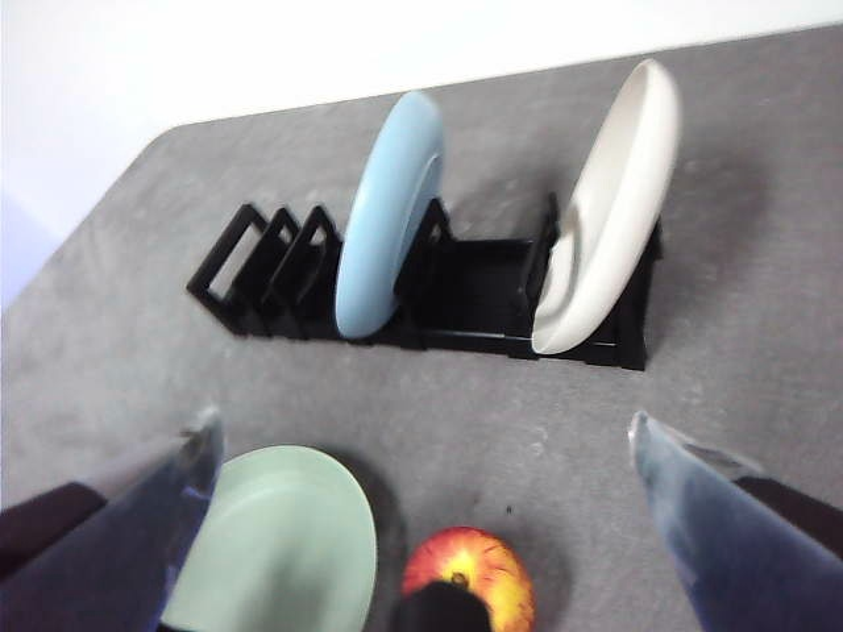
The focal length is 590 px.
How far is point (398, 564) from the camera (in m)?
0.404
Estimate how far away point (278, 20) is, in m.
0.786
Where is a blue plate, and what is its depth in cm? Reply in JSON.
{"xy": [402, 177], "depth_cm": 38.6}
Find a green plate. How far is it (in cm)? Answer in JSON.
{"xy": [282, 556], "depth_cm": 43.6}
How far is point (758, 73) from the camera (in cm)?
57.1
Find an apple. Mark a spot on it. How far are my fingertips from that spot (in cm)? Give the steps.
Where the fingertips would meet: at (431, 428), depth ≈ 13.4 cm
Apple: at (466, 558), depth ≈ 32.6 cm
Ahead = object depth − fingertip depth = 32.6 − 13.4 = 19.2 cm
Right of the fingertips ≈ 1.9 cm
Down from the fingertips ≈ 10.8 cm
Straight-line distance = √(ahead² + right² + down²) = √(19.2² + 1.9² + 10.8²) = 22.1 cm
